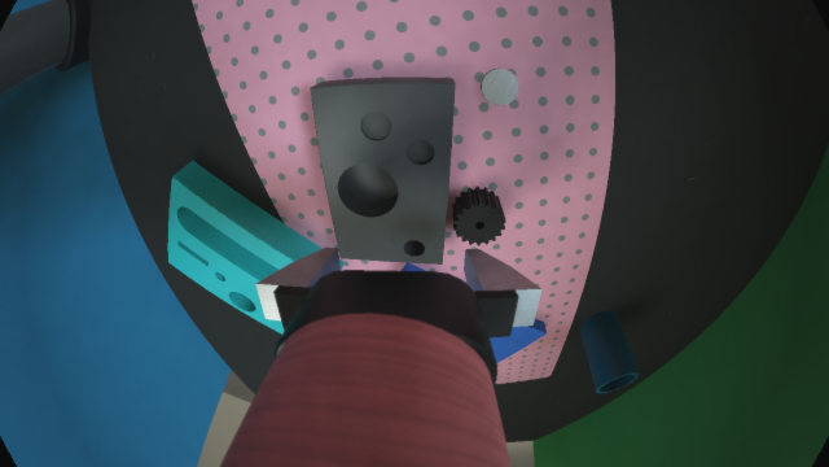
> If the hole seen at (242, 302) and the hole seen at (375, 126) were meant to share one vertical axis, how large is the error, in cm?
around 21.9 centimeters
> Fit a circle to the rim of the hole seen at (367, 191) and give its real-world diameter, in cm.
around 3.6 centimeters
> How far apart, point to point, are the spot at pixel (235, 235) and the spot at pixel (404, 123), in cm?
around 14.8 centimeters
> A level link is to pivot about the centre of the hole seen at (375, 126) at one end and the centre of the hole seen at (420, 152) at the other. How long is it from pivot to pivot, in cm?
around 2.7 centimeters
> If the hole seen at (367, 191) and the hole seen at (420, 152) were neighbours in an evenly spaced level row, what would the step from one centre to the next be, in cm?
around 3.9 centimeters
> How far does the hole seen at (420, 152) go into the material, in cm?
around 0.4 centimeters
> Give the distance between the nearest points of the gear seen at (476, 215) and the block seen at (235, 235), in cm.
around 9.8 centimeters
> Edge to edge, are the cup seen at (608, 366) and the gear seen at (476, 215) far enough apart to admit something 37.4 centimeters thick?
no
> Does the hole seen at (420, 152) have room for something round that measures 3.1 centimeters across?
no
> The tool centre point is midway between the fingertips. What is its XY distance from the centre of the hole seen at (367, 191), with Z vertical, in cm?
around 3.2 centimeters
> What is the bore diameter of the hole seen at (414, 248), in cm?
around 1.4 centimeters
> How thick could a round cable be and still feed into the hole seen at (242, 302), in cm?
around 3.1 centimeters
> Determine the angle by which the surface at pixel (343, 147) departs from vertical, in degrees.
around 90°
